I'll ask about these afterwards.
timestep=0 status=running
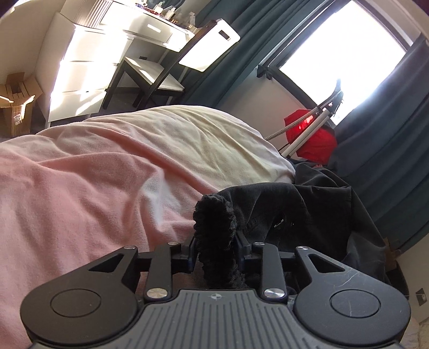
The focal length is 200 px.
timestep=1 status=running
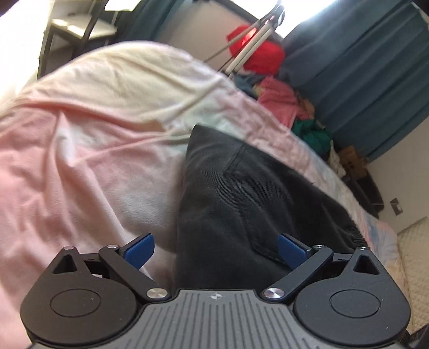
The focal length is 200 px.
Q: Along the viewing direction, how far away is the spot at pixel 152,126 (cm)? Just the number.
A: 24.4
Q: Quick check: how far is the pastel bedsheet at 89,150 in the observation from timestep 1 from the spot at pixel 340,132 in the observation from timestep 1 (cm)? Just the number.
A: 189.8
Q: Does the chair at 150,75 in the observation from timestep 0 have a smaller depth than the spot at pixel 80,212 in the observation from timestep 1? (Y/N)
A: N
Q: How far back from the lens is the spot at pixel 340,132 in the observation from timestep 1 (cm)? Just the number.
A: 151.2
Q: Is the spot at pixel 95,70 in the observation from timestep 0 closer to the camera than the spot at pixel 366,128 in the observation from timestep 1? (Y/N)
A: Y
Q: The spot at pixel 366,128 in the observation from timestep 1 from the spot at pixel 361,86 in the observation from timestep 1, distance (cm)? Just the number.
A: 42.6
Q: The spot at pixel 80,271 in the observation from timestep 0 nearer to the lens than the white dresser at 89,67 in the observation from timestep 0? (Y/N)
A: Y
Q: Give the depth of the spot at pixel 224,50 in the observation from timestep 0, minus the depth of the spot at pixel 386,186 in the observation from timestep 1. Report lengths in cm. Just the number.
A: -40.3
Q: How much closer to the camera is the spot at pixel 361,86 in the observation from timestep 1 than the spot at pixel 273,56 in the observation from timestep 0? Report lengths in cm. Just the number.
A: 24.7
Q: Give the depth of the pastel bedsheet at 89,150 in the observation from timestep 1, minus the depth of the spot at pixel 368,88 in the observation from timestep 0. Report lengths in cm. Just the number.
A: -100.9
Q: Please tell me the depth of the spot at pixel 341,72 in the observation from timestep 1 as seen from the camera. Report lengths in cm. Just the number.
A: 116.0
